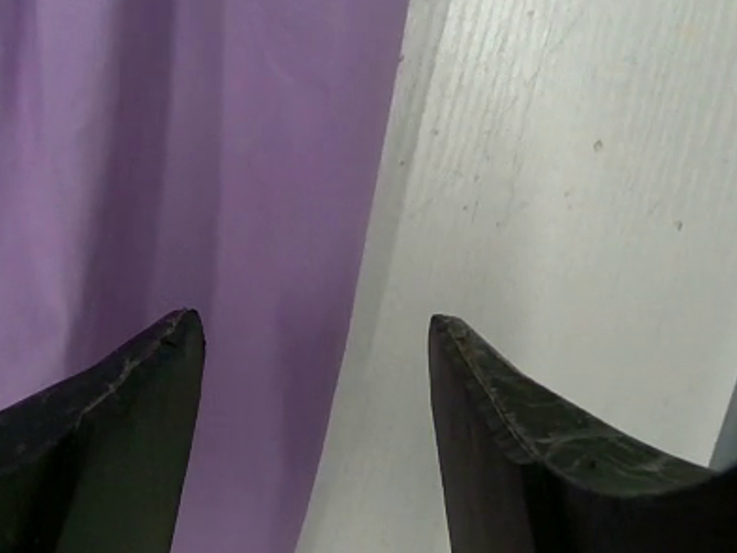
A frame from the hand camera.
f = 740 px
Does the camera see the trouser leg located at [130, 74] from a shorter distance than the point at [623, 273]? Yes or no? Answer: Yes
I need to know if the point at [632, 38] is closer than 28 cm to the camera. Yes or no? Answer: Yes
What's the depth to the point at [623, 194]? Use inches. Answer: I'd say 8.8 in.
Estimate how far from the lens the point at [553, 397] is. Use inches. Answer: The point at [553, 397] sits about 4.0 in away.
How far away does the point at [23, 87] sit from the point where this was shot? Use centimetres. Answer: Somewhere near 18.8 cm.
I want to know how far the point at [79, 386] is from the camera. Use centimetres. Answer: Roughly 10.2 cm from the viewpoint.
